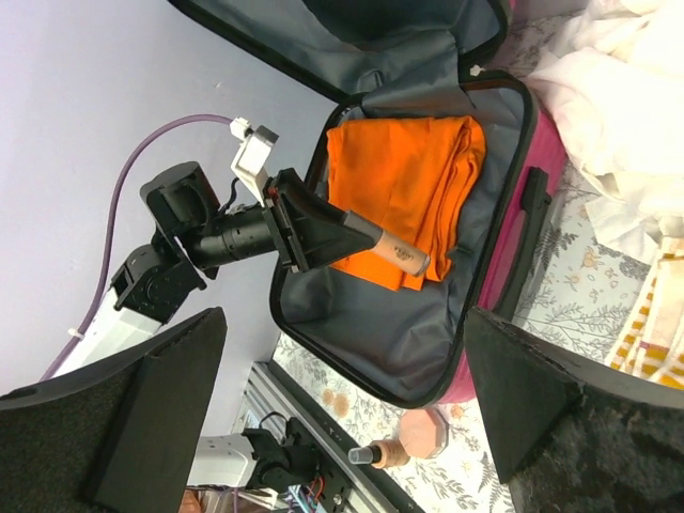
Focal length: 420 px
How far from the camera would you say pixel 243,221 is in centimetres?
46.5 cm
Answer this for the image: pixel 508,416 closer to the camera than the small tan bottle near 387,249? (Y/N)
Y
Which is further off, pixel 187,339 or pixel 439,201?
pixel 439,201
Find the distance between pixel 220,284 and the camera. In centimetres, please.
87.0 cm
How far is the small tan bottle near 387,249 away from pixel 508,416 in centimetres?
37.8 cm
